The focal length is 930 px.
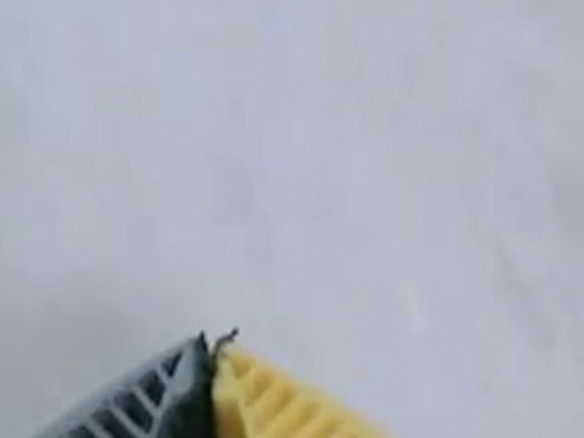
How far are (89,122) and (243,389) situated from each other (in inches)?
3.87

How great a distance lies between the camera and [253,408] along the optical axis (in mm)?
114

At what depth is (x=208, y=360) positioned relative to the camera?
12.5cm

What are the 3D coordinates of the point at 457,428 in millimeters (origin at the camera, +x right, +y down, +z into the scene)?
(30, 37, 169)

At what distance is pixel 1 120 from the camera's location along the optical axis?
0.654ft

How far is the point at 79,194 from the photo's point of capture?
19.2cm

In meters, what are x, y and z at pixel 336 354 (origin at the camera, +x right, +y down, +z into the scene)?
(0.008, 0.025, 0.175)

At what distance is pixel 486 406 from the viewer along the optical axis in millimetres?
170

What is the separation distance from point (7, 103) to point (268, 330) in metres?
0.08

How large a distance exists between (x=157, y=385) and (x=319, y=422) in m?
0.02

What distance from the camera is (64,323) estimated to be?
0.18 metres

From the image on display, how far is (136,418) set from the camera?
0.11 metres

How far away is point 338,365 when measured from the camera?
0.17 meters

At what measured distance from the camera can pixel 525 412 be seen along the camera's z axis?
17.0 centimetres

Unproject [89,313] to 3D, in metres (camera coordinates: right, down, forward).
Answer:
(-0.040, 0.019, 0.182)
